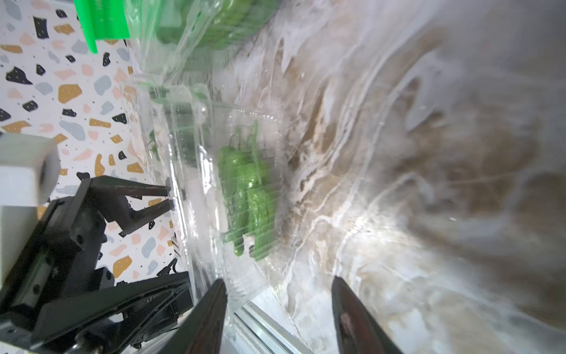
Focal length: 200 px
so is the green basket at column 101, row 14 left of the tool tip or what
Yes.
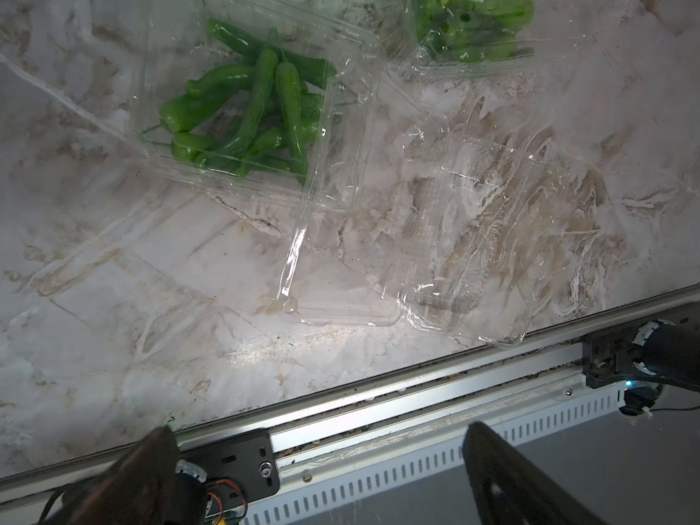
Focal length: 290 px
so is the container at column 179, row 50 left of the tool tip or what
Yes.
